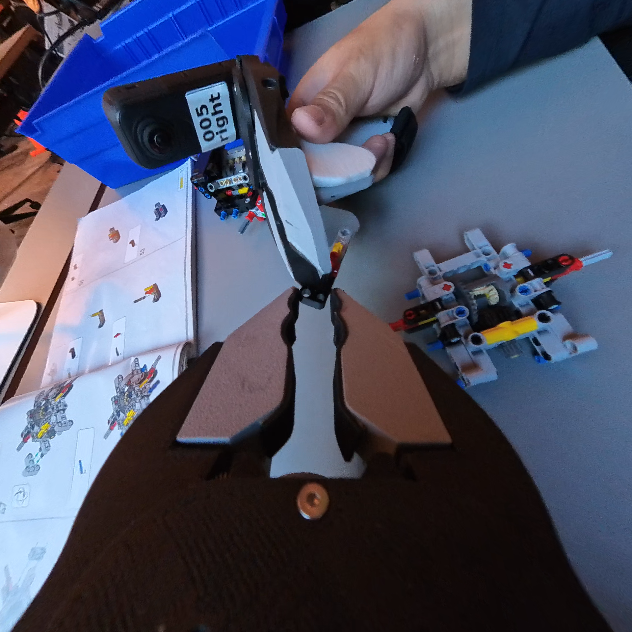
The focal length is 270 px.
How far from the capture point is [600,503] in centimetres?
11.7

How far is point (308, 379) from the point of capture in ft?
0.605

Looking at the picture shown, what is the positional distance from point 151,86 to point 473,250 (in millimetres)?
222

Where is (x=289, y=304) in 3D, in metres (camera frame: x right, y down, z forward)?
(-0.012, -0.005, 0.116)

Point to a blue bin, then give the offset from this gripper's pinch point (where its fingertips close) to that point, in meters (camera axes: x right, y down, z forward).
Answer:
[154, 68], offset (-0.148, -0.212, 0.091)

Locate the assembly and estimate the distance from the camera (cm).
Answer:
[313,298], 14.2 cm

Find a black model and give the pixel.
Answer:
(229,191)

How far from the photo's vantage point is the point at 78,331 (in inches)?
11.30

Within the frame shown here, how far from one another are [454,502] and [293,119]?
173 millimetres

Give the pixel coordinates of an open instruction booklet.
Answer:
(130,273)

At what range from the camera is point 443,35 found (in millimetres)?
182

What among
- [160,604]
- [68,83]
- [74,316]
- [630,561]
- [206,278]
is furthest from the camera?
[68,83]

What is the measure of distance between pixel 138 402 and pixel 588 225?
0.331m

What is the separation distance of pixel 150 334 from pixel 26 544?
0.572ft

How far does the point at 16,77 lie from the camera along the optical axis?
4.282 feet

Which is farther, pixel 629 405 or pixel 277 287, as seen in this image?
pixel 277 287

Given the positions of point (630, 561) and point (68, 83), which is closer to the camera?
point (630, 561)

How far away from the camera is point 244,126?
175mm

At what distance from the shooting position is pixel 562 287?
15.2cm

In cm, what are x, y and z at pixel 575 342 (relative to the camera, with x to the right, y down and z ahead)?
(12.0, 1.2, 12.2)

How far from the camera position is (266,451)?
7.2 centimetres
